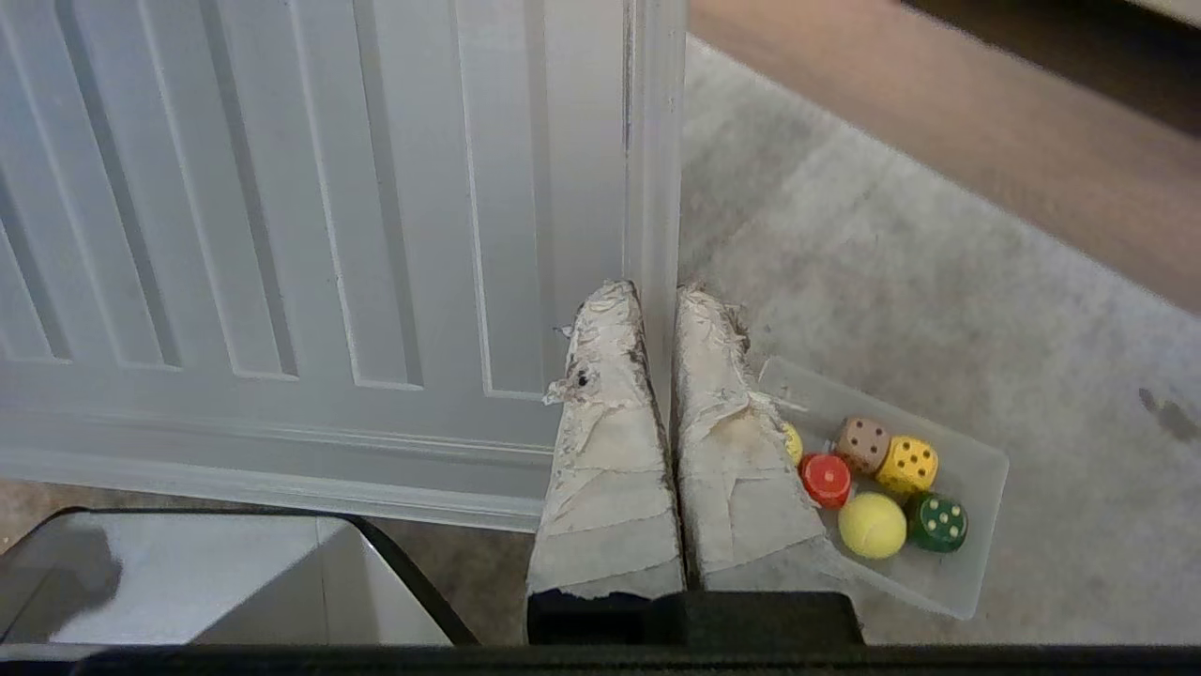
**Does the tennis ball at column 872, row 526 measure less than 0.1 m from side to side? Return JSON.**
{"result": true}

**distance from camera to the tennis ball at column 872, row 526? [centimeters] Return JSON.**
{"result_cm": 62}

